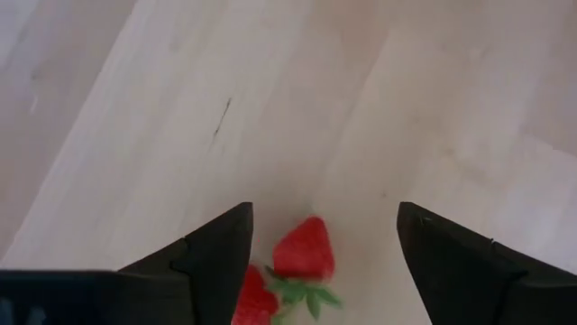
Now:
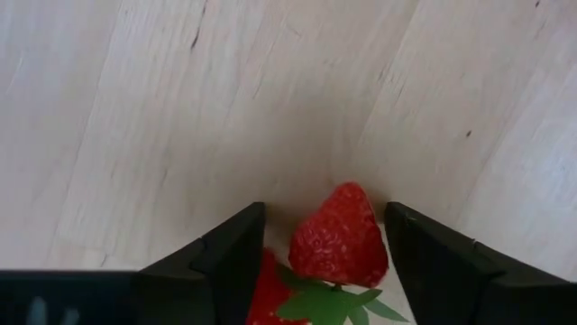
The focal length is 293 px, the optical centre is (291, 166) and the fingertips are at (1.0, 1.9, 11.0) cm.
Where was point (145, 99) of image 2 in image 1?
[181, 166]
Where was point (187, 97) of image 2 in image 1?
[209, 165]
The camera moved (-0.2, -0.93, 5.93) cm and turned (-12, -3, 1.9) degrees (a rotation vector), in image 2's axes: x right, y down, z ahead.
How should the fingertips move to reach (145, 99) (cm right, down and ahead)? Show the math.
Same point in image 1: (181, 166)
Lens distortion: small
Corrected for the turn = (181, 166) rotated by (12, 3, -1.9) degrees = (195, 108)
Shift in x = 195 - 145 = 50 px
Pixels from centre = 195 - 291 = -96 px
Depth = (focal length * move right - pixels from centre * move ahead) / shift = (293 * (-0.2) - (-96) * 5.93) / 50 = (-58.6 - (-569.28)) / 50 = 510.68 / 50 = 10.2 cm
Right of the camera = (x - centre x) * depth / focal length = (145 - 291) * 10.2 / 293 = -5.1 cm
Down from the camera = (y - centre y) * depth / focal length = (99 - 166) * 10.2 / 293 = -2.3 cm
From the fingertips = (right, down, depth) - fingertips = (-5.1, -2.3, 10.2) - (1.0, 1.9, 11.0) = (-6.1, -4.2, -0.8) cm
Between the fingers? no
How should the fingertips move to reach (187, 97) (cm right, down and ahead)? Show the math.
Same point in image 1: (209, 165)
Lens distortion: small
Corrected for the turn = (209, 165) rotated by (12, 3, -1.9) degrees = (223, 106)
Shift in x = 223 - 187 = 36 px
Pixels from centre = 223 - 291 = -68 px
Depth = (focal length * move right - pixels from centre * move ahead) / shift = (293 * (-0.2) - (-68) * 5.93) / 36 = (-58.6 - (-403.24)) / 36 = 344.64 / 36 = 9.6 cm
Right of the camera = (x - centre x) * depth / focal length = (187 - 291) * 9.6 / 293 = -3.4 cm
Down from the camera = (y - centre y) * depth / focal length = (97 - 166) * 9.6 / 293 = -2.3 cm
From the fingertips = (right, down, depth) - fingertips = (-3.4, -2.3, 9.6) - (1.0, 1.9, 11.0) = (-4.4, -4.2, -1.4) cm
Between the fingers? no
